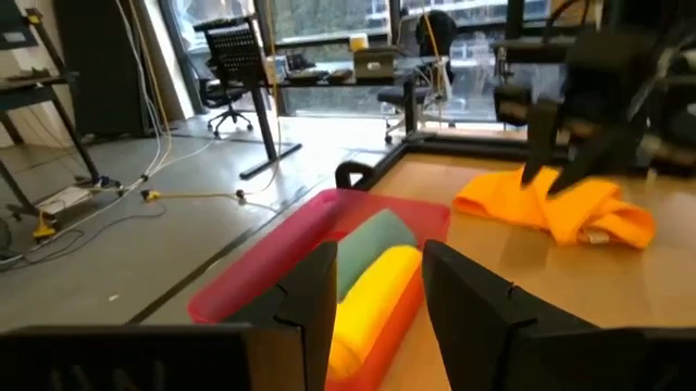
What's the z-distance of the basket seen at [272, 255] from the camera, in feet? Leave out the unit. Answer: 1.4
Compute the depth of the surface at [311, 369] in camera coordinates. (in feet) Leave out the unit. Answer: 0.2
In this picture, how far from the camera is the surface at [33, 249], in feet? Leave out the unit. Answer: 7.6
What's the spatial distance between the basket seen at [272, 255] and the surface at [33, 249], in feet? Leave out the unit. Answer: 9.1
Give me the range from the camera to the surface at [285, 108]. (in feet) Leave out the unit. Answer: 14.1
How far is the surface at [301, 163] located from the surface at [445, 98], in feet? Leave out the unit. Answer: 4.5
